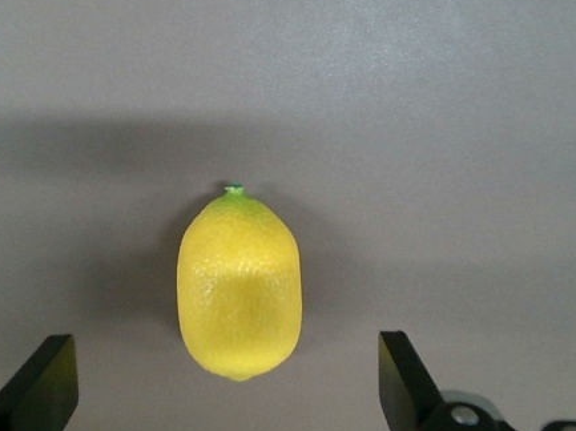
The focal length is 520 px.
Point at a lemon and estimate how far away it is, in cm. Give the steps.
Position in the image: (240, 262)
Edges: (177, 282), (299, 282)
Span in the image = 299 - 177 = 122 px
Real span ≈ 5.5 cm
Depth = focal length × real span / span in the image = 520 × 5.5 / 122 = 23.4 cm
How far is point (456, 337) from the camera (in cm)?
28.0
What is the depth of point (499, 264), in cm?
27.5
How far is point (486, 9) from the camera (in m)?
0.26
